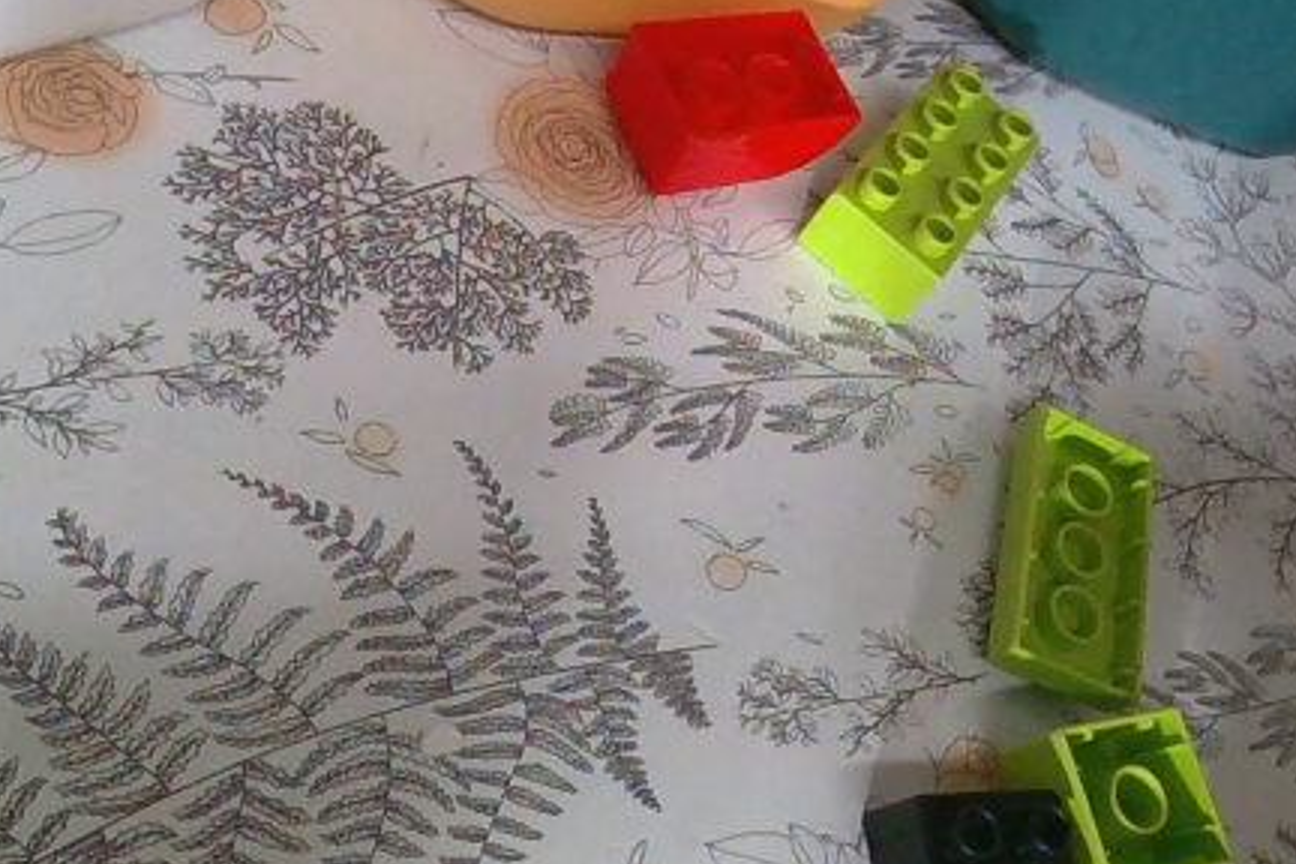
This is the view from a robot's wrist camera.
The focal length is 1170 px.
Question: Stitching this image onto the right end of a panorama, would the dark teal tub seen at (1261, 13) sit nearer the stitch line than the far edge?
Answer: no

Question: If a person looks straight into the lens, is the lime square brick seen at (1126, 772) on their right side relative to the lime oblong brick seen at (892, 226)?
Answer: no

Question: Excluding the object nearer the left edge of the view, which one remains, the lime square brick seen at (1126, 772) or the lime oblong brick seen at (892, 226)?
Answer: the lime square brick

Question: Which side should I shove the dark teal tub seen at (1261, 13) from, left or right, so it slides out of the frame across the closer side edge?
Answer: left

